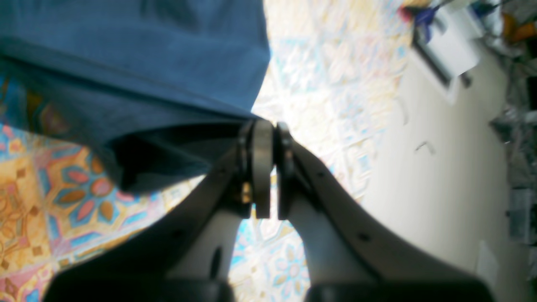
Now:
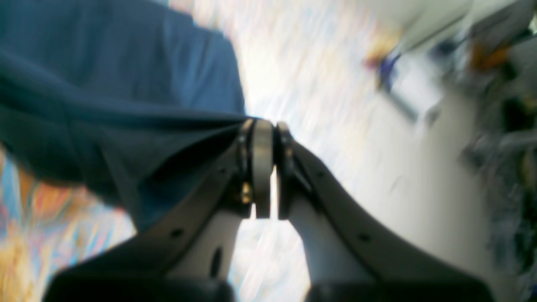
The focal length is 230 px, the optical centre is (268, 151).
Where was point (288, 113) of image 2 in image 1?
[313, 60]
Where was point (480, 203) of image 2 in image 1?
[501, 177]
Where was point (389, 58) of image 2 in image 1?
[428, 9]
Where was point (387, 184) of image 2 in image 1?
[411, 148]
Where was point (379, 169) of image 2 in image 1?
[405, 131]
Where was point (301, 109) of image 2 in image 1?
[328, 57]
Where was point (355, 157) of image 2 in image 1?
[381, 115]
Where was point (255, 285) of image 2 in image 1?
[272, 234]
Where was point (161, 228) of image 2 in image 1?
on the gripper
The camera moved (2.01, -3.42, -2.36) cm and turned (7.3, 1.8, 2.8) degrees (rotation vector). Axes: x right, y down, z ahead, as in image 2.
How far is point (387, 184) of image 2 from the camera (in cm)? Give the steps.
In image 1: (411, 148)
Lens distortion: small
Corrected for the turn = (411, 148) rotated by (-7.3, -1.8, -2.8) degrees = (402, 170)
Parallax in x = 402 - 387 = 15 px
Pixels from centre = 402 - 268 = 134 px
Depth = (focal length * move right - pixels from centre * move ahead) / parallax = (230 * 2.01 - 134 * (-2.36)) / 15 = (462.3 - (-316.24)) / 15 = 778.54 / 15 = 51.9 cm
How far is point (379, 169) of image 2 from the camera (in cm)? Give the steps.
In image 1: (405, 131)
Lens distortion: small
Corrected for the turn = (405, 131) rotated by (-7.3, -1.8, -2.8) degrees = (394, 154)
Parallax in x = 394 - 379 = 15 px
Pixels from centre = 394 - 268 = 126 px
Depth = (focal length * move right - pixels from centre * move ahead) / parallax = (230 * 2.01 - 126 * (-2.36)) / 15 = (462.3 - (-297.36)) / 15 = 759.66 / 15 = 50.6 cm
